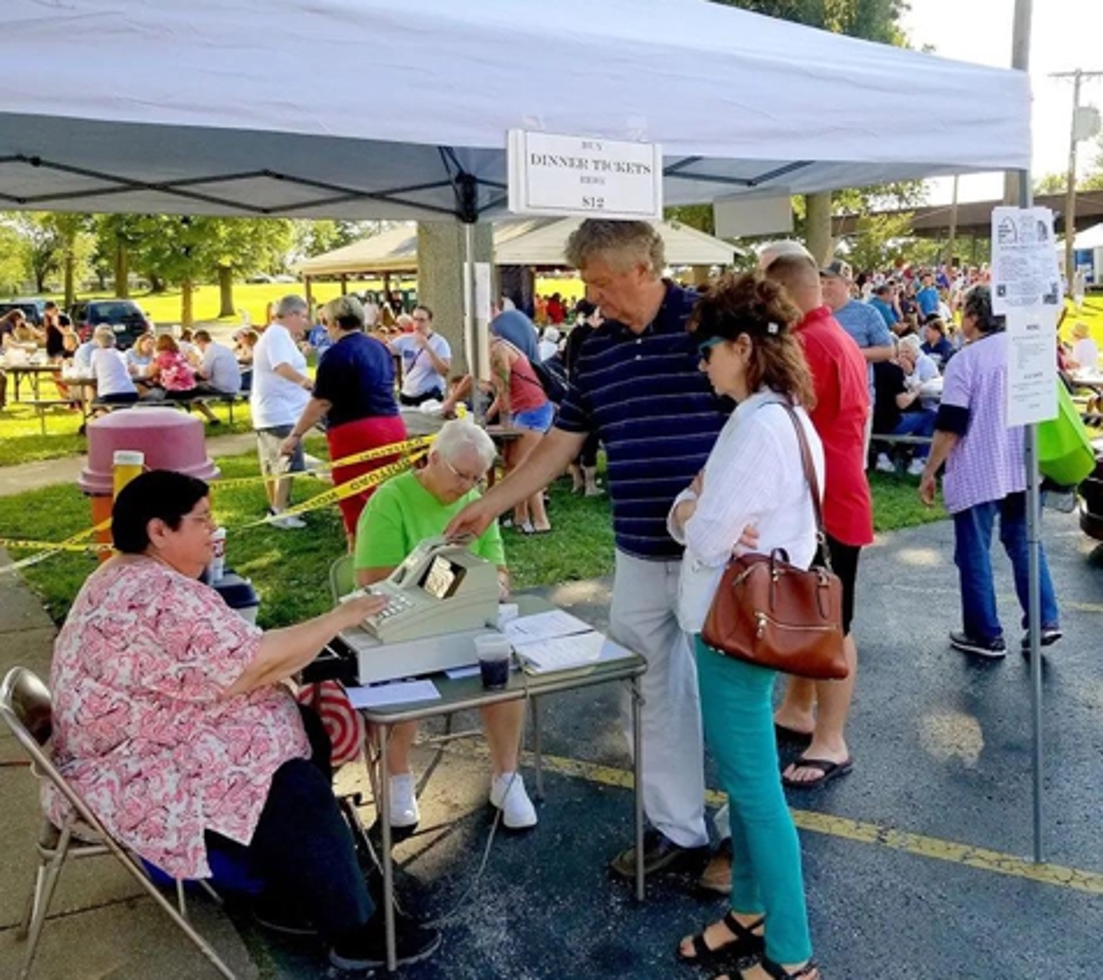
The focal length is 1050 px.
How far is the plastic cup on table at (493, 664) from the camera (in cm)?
276.0
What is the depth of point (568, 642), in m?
3.039
